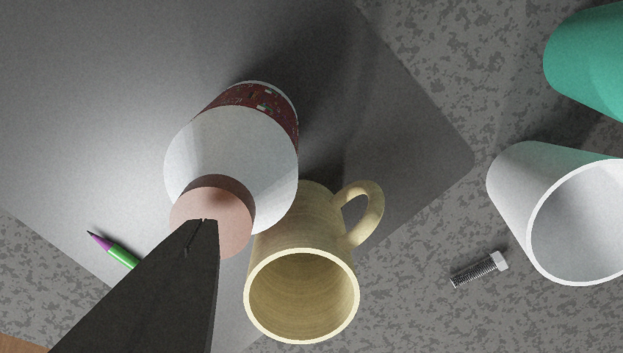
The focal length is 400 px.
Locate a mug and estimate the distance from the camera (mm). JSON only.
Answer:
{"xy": [309, 280], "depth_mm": 289}

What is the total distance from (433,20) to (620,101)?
12.1 centimetres

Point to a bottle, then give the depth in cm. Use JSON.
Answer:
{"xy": [235, 164], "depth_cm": 16.1}

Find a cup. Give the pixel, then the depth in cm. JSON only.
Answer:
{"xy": [568, 215], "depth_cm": 29.5}

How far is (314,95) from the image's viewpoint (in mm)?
285

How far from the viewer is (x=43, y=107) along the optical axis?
0.924ft

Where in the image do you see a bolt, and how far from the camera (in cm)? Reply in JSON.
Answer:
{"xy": [481, 268], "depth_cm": 33.1}

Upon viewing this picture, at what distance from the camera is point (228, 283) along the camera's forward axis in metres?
0.339

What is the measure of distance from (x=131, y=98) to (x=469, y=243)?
0.287 m

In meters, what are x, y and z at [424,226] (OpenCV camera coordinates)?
(0.092, 0.041, 0.327)

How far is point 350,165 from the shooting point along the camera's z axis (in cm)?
30.4

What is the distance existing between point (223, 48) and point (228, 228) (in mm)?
167

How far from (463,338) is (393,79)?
25.0cm

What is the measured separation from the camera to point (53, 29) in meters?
0.264

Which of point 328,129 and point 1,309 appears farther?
point 1,309

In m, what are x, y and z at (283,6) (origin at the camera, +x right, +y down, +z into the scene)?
(-0.019, -0.112, 0.263)

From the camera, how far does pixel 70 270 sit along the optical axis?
1.085 feet

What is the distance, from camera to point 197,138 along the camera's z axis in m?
0.171

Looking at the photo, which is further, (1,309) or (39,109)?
(1,309)

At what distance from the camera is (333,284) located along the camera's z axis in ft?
0.887

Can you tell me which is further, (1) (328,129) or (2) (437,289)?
(2) (437,289)
